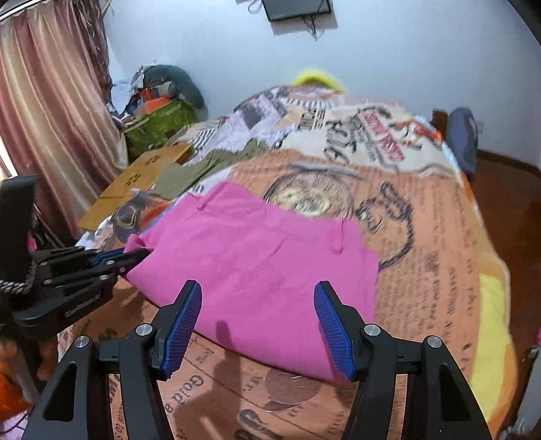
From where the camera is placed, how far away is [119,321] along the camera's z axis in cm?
15.9

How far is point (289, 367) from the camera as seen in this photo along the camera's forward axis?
12.1 cm

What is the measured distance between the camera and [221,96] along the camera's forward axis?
5.125 ft

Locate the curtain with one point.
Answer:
(26, 116)

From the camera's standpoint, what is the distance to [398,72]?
3.410ft

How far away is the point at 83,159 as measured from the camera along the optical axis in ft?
4.055

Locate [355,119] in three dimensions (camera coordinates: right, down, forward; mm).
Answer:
(237, -276, 548)

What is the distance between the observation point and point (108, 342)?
0.060 metres

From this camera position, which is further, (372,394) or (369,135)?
(369,135)

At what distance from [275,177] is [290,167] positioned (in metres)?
0.033

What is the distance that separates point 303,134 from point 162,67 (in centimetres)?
156.0

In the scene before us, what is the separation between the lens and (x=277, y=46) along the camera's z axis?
118.2 centimetres

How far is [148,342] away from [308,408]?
109 mm

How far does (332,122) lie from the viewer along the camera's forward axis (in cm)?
58.9

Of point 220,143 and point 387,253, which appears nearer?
point 387,253

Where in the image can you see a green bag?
(161, 123)

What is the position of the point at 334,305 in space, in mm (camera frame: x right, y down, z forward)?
(29, 37, 92)

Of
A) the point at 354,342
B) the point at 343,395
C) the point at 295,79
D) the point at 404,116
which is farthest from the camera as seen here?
the point at 295,79

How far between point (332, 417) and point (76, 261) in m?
0.245
